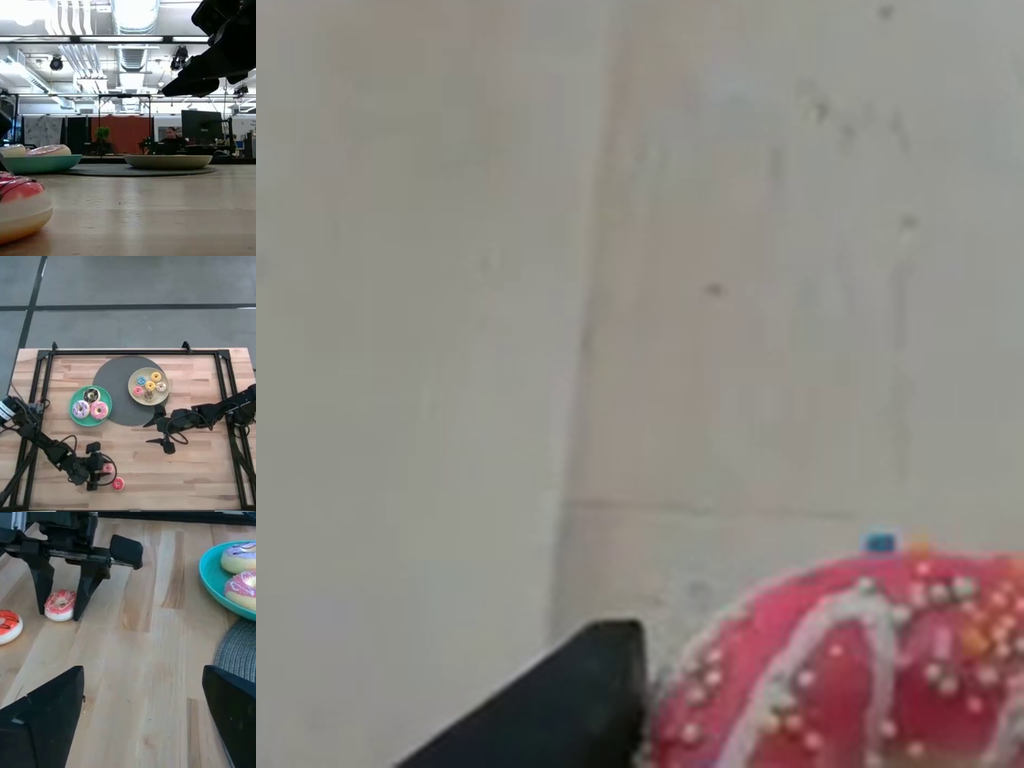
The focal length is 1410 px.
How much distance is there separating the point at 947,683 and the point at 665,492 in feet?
0.12

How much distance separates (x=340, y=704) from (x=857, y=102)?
0.08m

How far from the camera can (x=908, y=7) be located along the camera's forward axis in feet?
0.51

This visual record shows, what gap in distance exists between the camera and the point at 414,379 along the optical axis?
0.13m

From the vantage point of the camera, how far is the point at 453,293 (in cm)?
13.4

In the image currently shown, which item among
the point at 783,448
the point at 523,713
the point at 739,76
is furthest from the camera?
the point at 739,76

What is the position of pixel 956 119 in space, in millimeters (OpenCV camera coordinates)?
(34, -28, 147)

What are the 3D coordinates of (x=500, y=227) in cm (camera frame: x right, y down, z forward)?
(-1.3, -1.5, 13.9)

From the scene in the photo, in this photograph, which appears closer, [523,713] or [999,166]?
[523,713]

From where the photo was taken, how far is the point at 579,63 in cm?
15.1

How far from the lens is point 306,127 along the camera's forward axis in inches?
5.75

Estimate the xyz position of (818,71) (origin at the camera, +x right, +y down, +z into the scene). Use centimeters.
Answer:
(1.9, -3.3, 15.1)

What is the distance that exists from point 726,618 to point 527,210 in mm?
56

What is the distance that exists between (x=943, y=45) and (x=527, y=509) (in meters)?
0.07

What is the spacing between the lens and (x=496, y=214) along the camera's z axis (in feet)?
0.46

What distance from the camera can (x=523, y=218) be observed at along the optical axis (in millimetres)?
139

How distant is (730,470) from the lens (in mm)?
123

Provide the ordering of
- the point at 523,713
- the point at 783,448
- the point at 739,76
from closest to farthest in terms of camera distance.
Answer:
the point at 523,713 < the point at 783,448 < the point at 739,76

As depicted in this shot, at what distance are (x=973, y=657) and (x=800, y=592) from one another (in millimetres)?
13

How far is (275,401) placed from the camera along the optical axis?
0.13 metres

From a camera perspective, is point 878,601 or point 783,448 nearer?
point 878,601

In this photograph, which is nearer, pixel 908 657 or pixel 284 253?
pixel 908 657

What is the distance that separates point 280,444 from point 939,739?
0.208 ft
